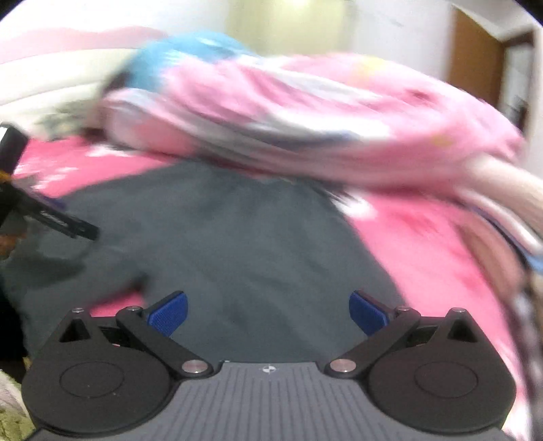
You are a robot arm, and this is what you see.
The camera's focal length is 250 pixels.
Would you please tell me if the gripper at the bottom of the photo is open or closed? It is open.
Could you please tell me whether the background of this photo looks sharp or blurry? The background looks blurry.
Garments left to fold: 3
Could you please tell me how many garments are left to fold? 3 garments
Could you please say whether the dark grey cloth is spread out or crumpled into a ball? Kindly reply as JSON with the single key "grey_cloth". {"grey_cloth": "spread out"}
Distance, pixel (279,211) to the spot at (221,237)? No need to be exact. 4 inches.
